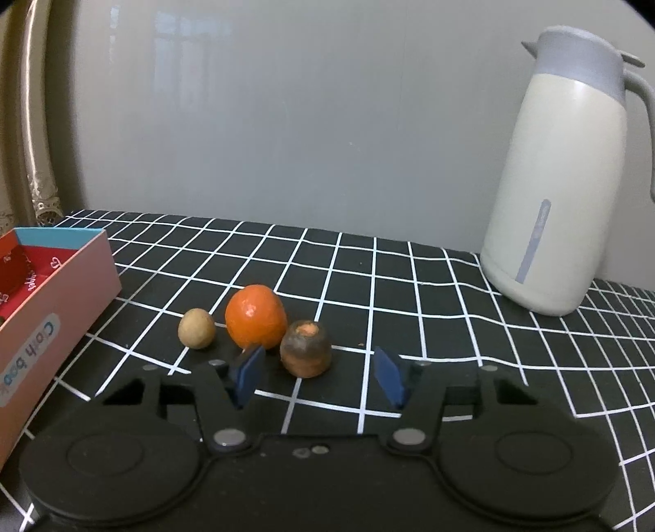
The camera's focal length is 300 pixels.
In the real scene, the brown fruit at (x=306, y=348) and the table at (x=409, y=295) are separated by 12.1 cm, point to point.
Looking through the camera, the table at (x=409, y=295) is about 24.6 cm away.
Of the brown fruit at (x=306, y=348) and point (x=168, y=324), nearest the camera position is the brown fruit at (x=306, y=348).
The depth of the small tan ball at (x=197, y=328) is 17.1 cm.
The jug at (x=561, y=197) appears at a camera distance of 17.6 cm.
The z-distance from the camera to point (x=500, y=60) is 22.4 cm.
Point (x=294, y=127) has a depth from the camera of 31.9 cm.
